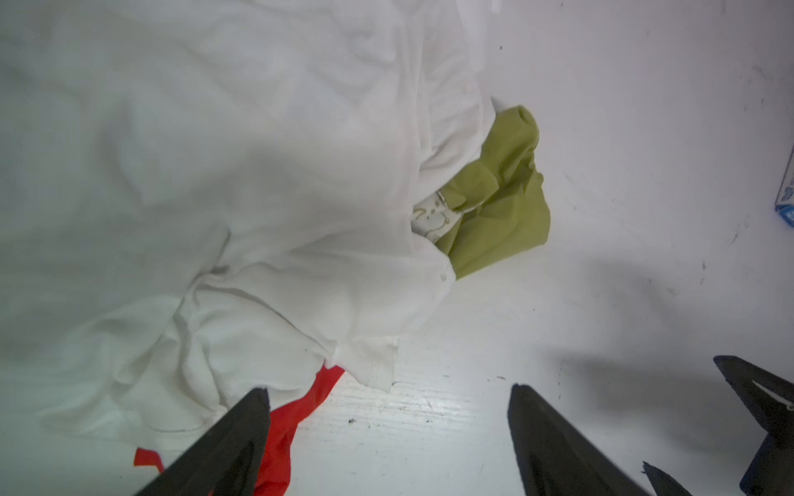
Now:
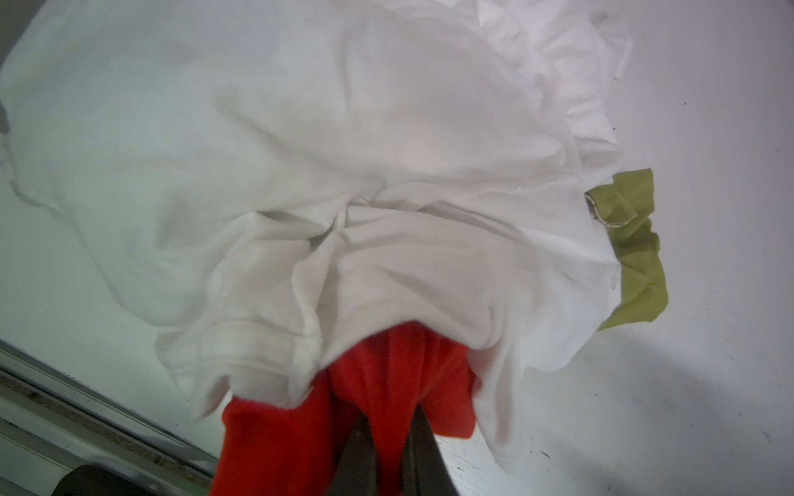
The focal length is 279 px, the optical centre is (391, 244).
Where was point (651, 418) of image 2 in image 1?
[582, 310]
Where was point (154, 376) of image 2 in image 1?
[69, 472]
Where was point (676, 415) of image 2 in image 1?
[601, 300]
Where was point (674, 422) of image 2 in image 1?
[600, 306]
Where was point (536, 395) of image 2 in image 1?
[482, 330]
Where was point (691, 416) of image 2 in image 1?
[612, 296]
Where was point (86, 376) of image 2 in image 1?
out of view
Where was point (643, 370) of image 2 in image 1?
[568, 273]
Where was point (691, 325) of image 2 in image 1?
[600, 219]
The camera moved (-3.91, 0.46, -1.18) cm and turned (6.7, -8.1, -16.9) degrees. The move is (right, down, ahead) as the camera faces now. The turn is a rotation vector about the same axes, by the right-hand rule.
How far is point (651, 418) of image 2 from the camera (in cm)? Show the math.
Match in image 1: (582, 310)
Lens distortion: small, but non-square pixels can throw off triangulation
Depth by eye ≈ 26.0 cm
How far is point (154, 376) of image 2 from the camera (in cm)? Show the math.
Match in image 1: (69, 472)
Lens distortion: small, but non-square pixels can throw off triangulation
Depth by eye ≈ 20.8 cm
